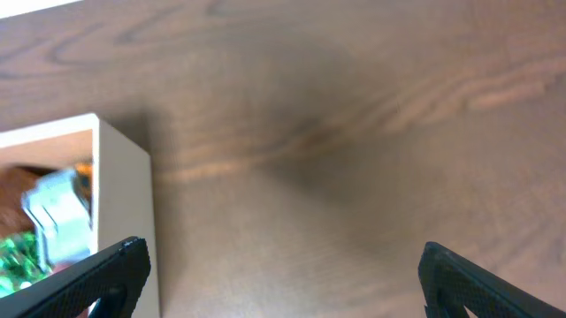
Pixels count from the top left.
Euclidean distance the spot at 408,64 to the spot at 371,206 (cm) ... 19.9
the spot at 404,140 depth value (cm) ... 33.8
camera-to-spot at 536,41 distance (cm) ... 37.6
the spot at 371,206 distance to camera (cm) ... 31.4
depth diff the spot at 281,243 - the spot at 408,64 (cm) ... -7.0
